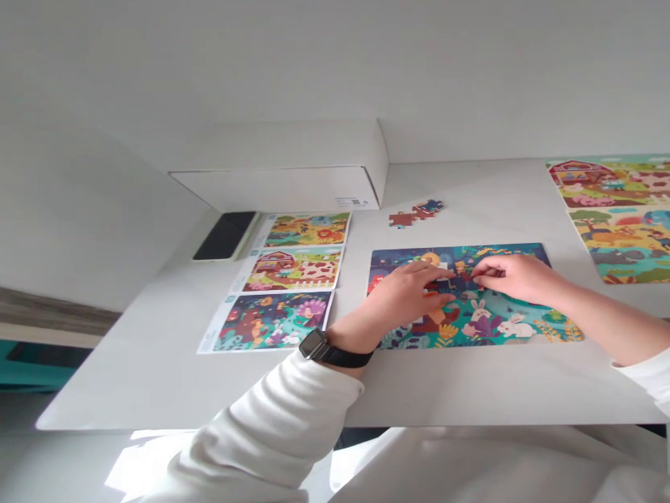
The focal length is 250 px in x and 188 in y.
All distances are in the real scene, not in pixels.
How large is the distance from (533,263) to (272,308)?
0.41m

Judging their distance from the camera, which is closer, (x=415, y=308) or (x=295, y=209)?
(x=415, y=308)

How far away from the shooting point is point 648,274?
10.20 inches

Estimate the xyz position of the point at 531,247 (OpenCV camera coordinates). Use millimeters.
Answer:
(335, -16, 371)

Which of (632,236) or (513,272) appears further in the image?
(632,236)

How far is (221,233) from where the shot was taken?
65.0 centimetres

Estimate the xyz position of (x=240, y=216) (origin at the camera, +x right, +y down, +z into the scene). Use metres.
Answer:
(-0.182, -0.091, 0.674)

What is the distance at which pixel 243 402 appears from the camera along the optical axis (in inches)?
11.70

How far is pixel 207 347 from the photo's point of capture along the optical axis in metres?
0.46

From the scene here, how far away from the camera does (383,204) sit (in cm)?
57.4

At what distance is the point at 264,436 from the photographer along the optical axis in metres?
0.26

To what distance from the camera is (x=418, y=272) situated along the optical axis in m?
0.33

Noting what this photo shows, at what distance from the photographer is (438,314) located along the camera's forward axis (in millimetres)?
349

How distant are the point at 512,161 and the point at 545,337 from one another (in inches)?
23.11

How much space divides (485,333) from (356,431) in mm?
323

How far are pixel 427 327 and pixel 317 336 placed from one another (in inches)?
5.92

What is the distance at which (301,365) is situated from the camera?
291 mm

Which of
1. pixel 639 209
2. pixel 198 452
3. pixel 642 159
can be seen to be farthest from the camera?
pixel 642 159

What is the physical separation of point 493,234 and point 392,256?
0.20m

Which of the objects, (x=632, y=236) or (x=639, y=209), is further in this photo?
(x=639, y=209)

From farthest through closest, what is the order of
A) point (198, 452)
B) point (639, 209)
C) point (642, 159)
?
1. point (642, 159)
2. point (639, 209)
3. point (198, 452)

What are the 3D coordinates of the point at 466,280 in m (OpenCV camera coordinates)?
(0.194, 0.058, 0.354)

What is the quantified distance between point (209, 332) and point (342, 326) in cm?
26.1
